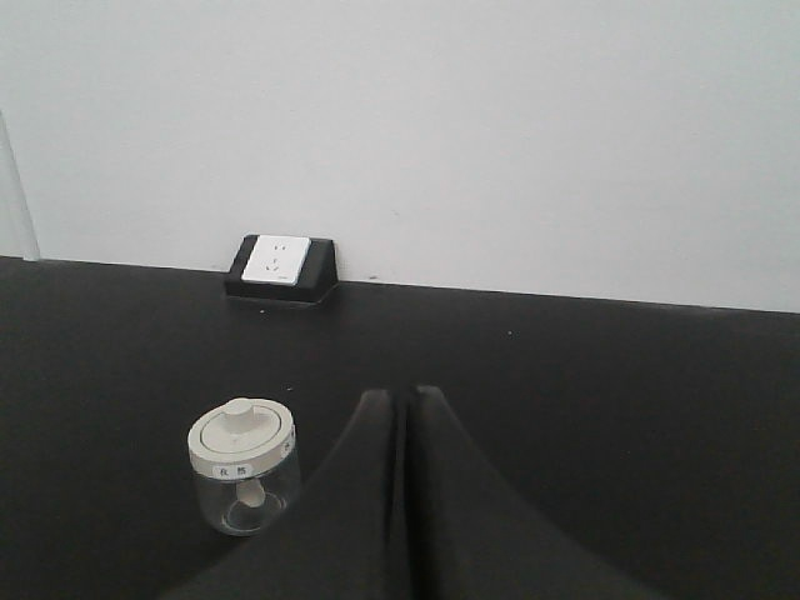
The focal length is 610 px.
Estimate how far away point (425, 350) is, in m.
0.74
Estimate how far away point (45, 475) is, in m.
0.56
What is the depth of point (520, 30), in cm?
75.0
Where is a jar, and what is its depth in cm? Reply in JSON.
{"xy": [243, 444], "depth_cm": 45.6}
